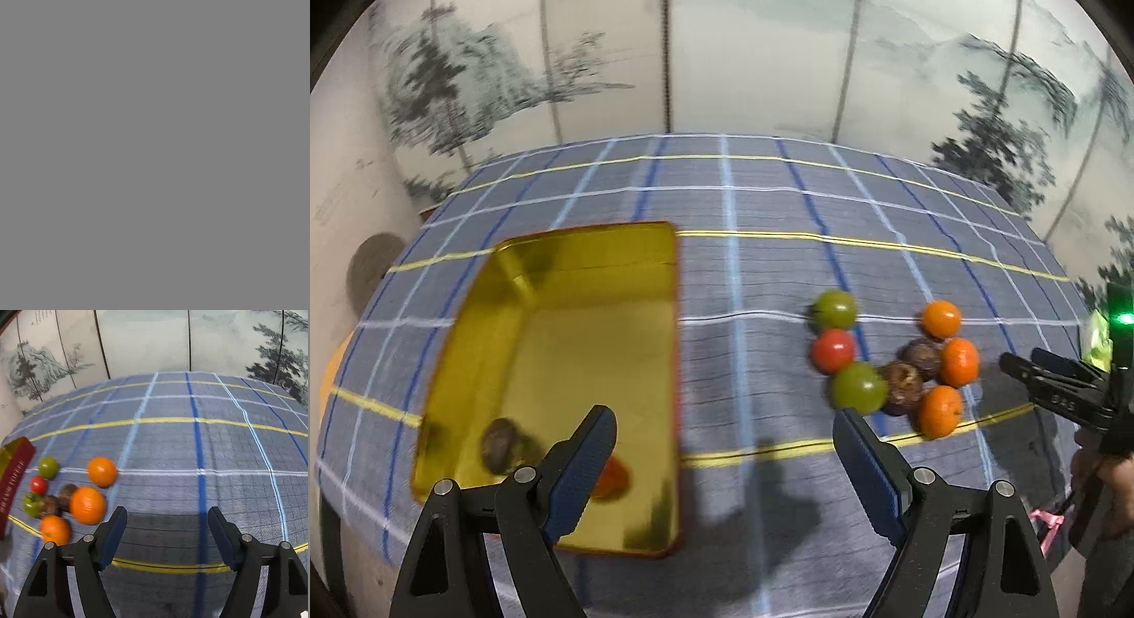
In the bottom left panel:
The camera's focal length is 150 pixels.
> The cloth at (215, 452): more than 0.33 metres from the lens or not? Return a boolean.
False
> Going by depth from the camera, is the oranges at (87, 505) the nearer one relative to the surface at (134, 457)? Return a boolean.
True
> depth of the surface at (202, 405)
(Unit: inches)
10.6
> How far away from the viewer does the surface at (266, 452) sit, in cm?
17.2
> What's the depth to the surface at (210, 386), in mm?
339
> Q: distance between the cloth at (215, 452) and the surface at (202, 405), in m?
0.134
